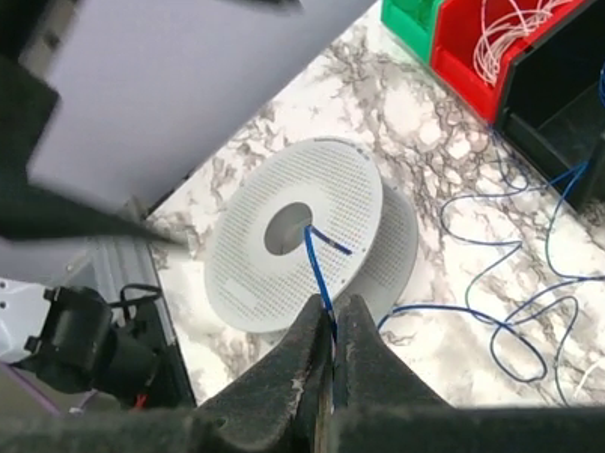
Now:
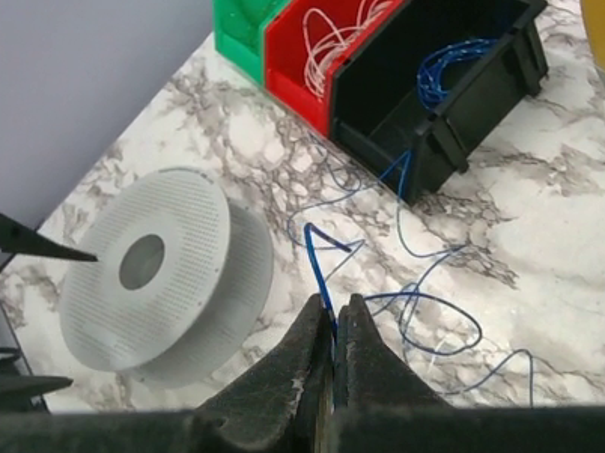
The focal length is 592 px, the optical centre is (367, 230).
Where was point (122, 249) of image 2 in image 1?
[269, 212]
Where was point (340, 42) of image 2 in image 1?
[520, 26]
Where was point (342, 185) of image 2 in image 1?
[500, 179]
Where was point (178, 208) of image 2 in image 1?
[330, 180]
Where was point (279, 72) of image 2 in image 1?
[447, 52]
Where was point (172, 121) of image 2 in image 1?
[327, 88]
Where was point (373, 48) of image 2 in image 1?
[560, 37]
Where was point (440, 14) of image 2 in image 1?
out of view
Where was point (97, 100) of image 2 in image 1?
[257, 59]
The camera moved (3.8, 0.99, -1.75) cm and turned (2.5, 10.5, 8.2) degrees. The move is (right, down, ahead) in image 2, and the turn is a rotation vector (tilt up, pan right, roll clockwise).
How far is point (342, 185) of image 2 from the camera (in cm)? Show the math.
Match in image 1: (500, 179)
Lens distortion: small
Without the rotation = (500, 179) rotated by (-2.5, -10.5, -8.2) degrees = (383, 195)
Disparity in x = 383 - 342 = 41 px
Pixels from centre = 383 - 367 = 16 px
Depth = (focal length × move right - pixels from centre × move ahead) / disparity = (592 × 3.8 - 16 × (-1.75)) / 41 = (2249.6 - (-28)) / 41 = 2277.6 / 41 = 55.6 cm
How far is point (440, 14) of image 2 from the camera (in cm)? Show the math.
Match in image 1: out of view, so can't triangulate
Depth by eye ≈ 53.1 cm
